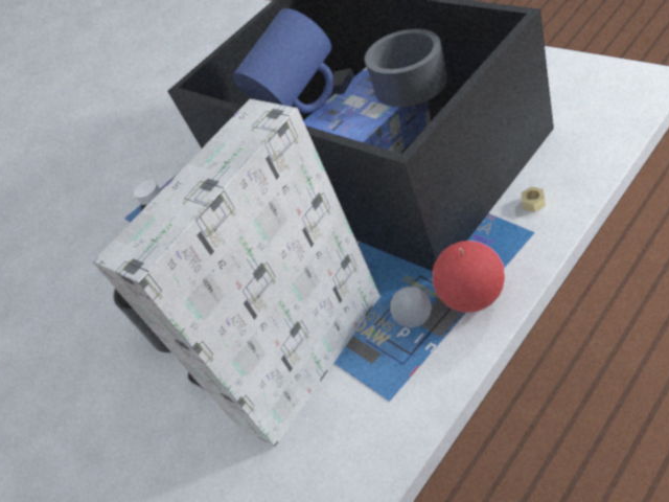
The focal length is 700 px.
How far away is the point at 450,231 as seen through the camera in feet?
2.51

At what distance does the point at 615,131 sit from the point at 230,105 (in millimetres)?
464

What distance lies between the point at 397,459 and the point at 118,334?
16.10 inches

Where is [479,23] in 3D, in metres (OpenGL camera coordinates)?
(0.170, 0.267, -0.816)

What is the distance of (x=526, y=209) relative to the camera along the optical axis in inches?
31.62

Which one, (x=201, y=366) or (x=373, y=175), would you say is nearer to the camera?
(x=201, y=366)

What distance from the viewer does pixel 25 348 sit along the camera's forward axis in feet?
3.02

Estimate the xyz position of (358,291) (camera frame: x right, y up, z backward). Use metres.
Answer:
(0.025, -0.043, -0.748)

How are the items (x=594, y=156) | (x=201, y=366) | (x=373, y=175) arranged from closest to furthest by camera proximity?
(x=201, y=366), (x=373, y=175), (x=594, y=156)

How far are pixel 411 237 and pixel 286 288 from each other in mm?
175

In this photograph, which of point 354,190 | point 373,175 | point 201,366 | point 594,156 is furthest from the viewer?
point 594,156

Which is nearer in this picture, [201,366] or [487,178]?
[201,366]

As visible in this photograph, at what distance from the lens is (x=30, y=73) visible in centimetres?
146.9

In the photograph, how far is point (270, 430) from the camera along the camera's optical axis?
68.9 centimetres

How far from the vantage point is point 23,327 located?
94.7 cm

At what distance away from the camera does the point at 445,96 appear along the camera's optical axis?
0.95 meters

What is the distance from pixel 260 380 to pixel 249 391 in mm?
16

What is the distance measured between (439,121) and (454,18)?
0.715ft

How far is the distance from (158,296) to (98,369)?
36.9 cm

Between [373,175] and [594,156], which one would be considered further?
[594,156]

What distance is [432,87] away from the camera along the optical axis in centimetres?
82.8

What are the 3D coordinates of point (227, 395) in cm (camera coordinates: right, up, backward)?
(-9.7, -13.2, -64.3)

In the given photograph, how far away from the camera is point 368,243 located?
2.757 ft
